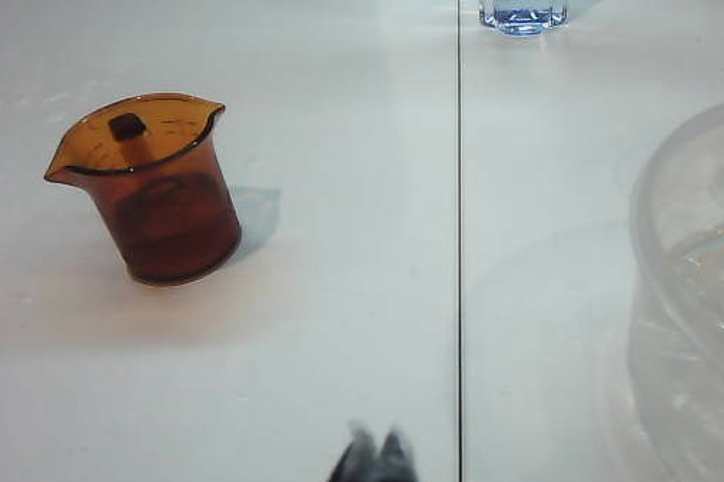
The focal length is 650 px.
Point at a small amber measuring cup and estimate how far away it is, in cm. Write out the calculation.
Position in the image: (106, 155)
Opposite edges: (128, 99), (153, 284)
Size in the image = √((153 − 128)² + (284 − 99)²) = 187 px
True size ≈ 7.9 cm
Depth = focal length × true size ÷ size in the image = 650 × 7.9 ÷ 187 = 27.5 cm
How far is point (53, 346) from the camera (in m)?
0.256
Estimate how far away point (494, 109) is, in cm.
37.2
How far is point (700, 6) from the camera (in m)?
0.460
